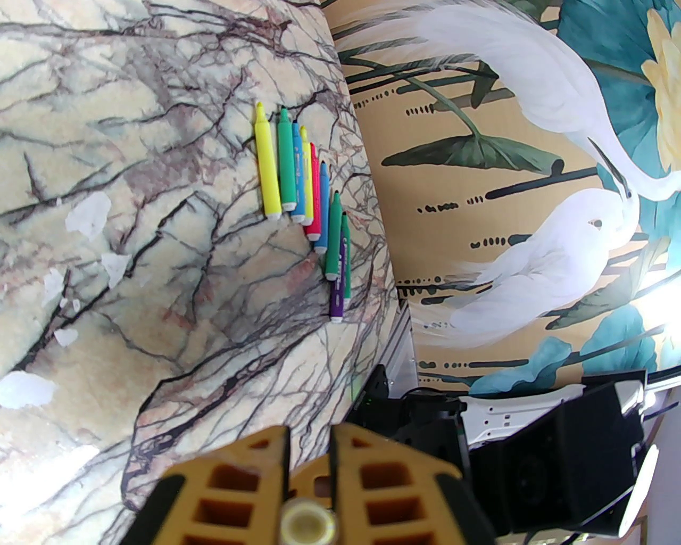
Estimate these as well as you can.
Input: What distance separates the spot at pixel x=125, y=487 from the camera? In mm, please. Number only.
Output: 172
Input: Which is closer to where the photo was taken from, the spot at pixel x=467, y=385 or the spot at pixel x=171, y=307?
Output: spot at pixel x=171, y=307
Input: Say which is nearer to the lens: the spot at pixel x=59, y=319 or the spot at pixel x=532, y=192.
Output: spot at pixel x=59, y=319
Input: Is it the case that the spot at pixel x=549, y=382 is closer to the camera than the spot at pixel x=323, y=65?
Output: No
